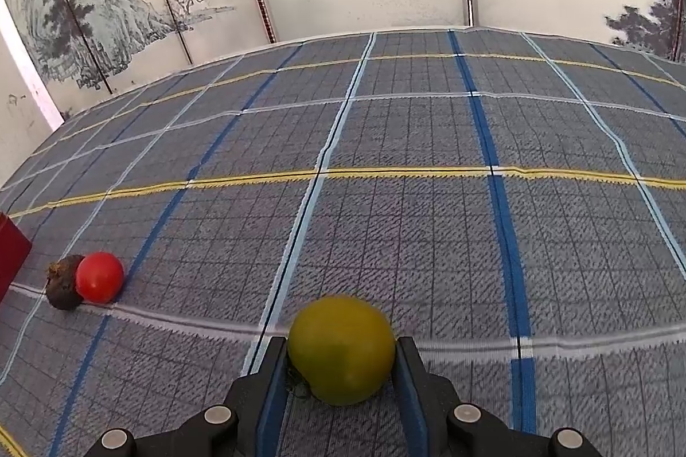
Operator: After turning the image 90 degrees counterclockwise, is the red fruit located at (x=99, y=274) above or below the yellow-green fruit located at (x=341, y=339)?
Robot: below
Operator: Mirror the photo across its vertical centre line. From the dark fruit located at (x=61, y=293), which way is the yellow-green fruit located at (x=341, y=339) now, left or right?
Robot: left
